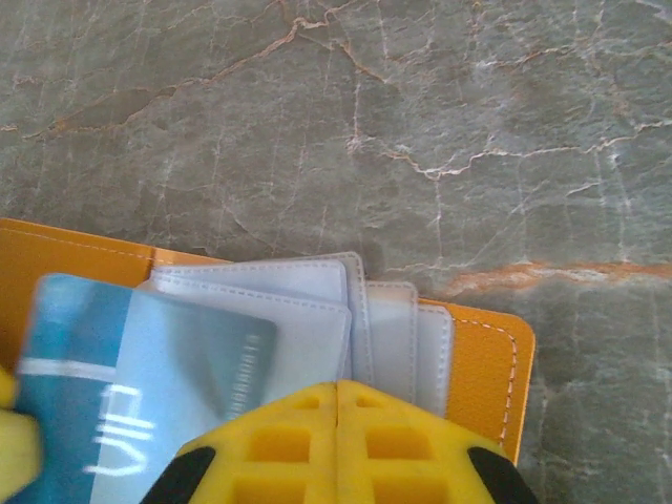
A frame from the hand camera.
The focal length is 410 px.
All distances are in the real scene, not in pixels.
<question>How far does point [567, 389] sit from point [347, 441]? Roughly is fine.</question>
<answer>5 cm</answer>
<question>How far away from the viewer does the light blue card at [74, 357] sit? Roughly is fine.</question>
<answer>9 cm</answer>
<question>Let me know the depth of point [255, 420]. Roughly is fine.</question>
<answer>7 cm</answer>
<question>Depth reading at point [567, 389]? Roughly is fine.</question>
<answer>8 cm</answer>
